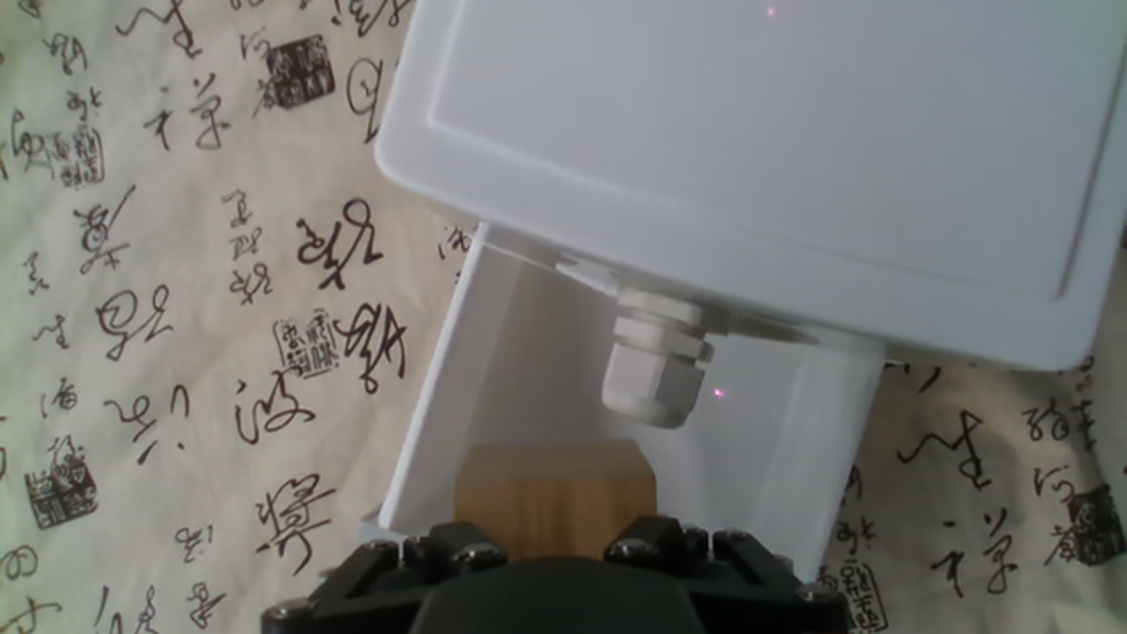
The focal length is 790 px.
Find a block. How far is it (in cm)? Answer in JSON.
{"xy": [553, 495], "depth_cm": 14.9}
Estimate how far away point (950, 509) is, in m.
0.351
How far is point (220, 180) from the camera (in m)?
0.392
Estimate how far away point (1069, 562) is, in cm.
34.3
